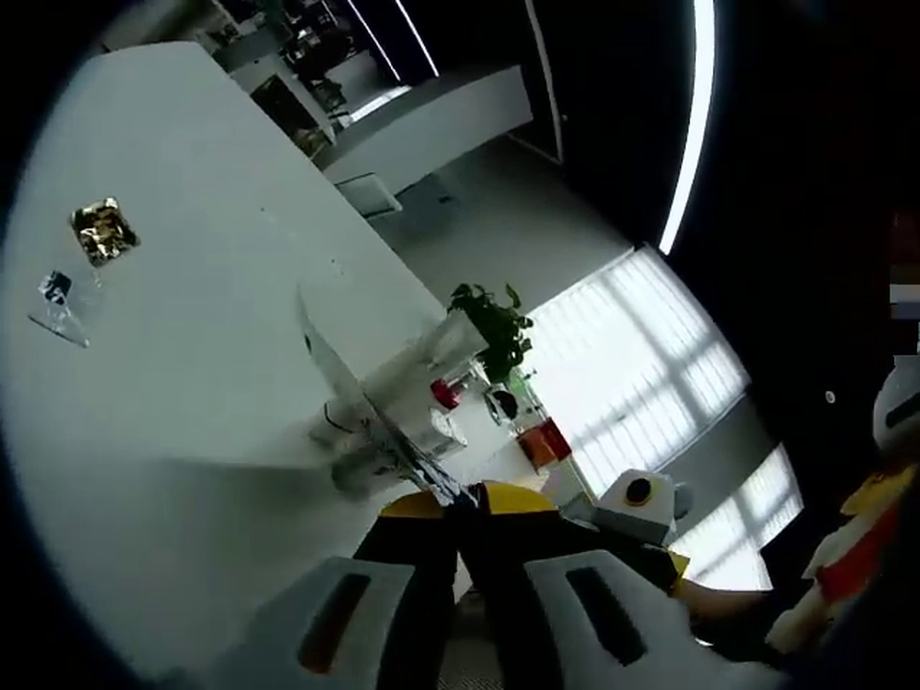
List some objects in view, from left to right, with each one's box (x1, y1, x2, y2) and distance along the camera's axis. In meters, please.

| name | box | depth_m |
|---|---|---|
| red object | [430, 380, 459, 410] | 0.287 |
| green potted plant | [448, 283, 533, 384] | 1.045 |
| red object | [518, 418, 572, 470] | 1.393 |

